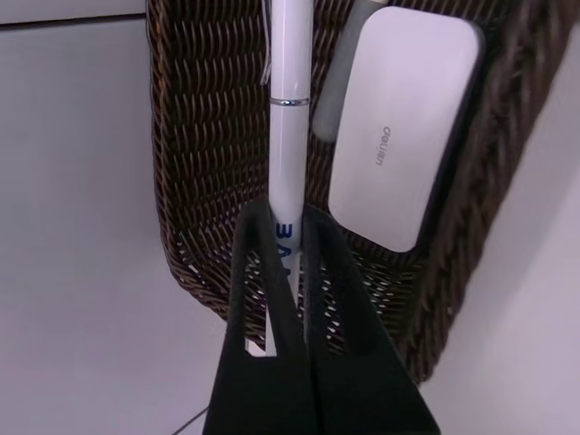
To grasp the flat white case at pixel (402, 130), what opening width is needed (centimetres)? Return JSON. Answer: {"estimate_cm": 5.9}
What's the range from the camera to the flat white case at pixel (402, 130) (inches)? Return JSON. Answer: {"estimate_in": 9.1}
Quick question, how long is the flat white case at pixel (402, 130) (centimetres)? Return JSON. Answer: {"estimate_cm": 12.2}
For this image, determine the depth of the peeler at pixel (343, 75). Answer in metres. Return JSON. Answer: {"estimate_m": 0.251}
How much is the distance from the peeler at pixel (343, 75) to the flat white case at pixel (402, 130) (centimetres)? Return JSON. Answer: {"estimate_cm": 4.8}
